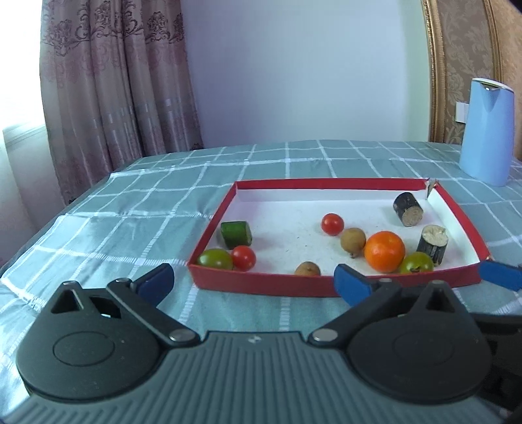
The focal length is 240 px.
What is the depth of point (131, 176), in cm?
56.3
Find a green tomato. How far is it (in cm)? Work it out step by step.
Position in the image: (212, 258)
Edges: (199, 255), (232, 260)
Size in pixels = sqrt((232 - 199)**2 + (260 - 255)**2) = 33 px
Actual size ~ 3.1 cm
Distance = focal length * actual size / size in pixels = 240 * 3.1 / 33 = 22.5 cm
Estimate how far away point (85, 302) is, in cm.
6.8
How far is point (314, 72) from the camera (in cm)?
98.0
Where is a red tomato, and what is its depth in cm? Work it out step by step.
Position in the image: (243, 256)
Edges: (232, 260), (255, 256)
Size in pixels = sqrt((255 - 232)**2 + (260 - 256)**2) = 23 px
Actual size ~ 2.3 cm
Distance = focal length * actual size / size in pixels = 240 * 2.3 / 23 = 24.0 cm
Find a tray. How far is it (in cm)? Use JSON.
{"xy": [283, 212], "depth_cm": 33.4}
